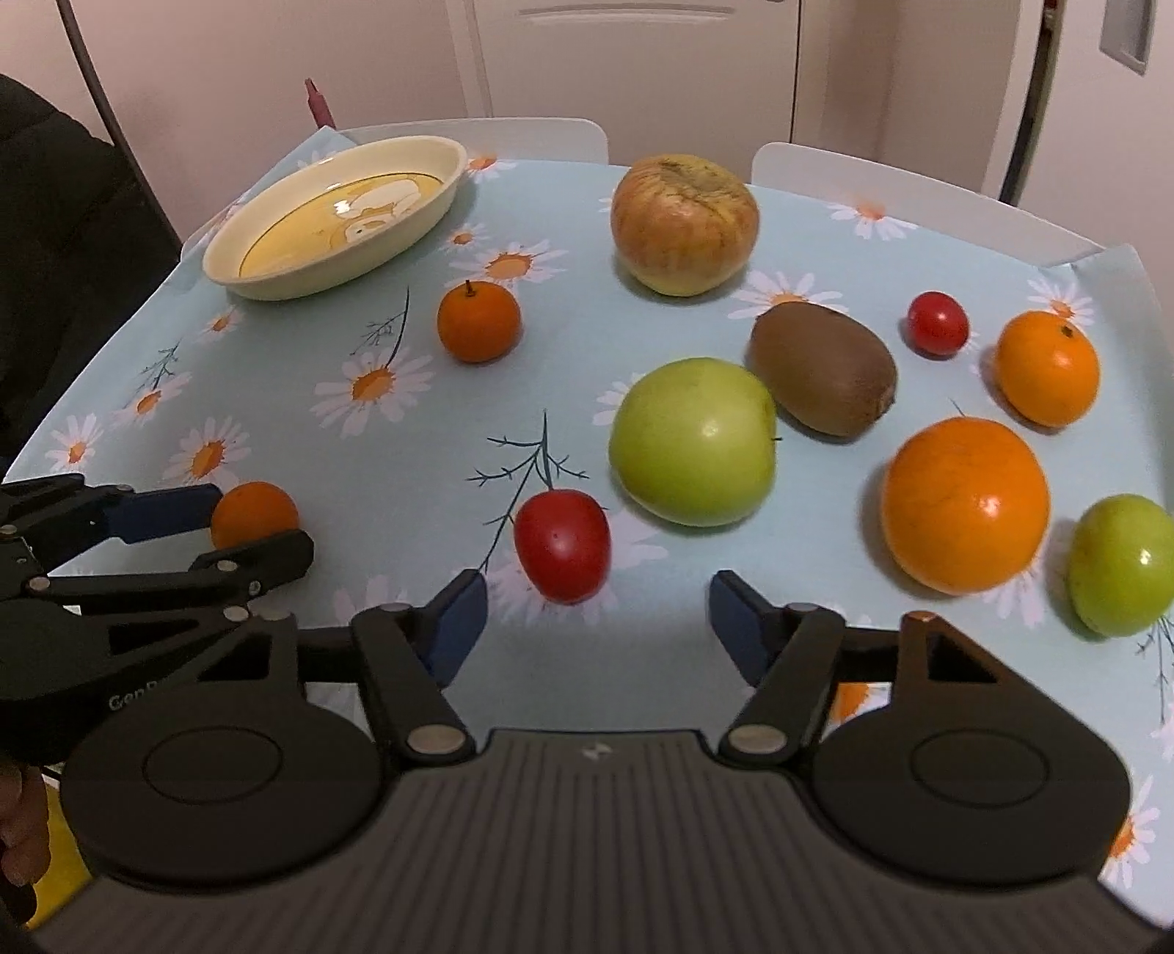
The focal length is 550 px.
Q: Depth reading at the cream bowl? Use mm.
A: 363mm
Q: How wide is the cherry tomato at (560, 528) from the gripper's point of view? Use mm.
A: 29mm
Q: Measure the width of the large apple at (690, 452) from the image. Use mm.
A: 50mm
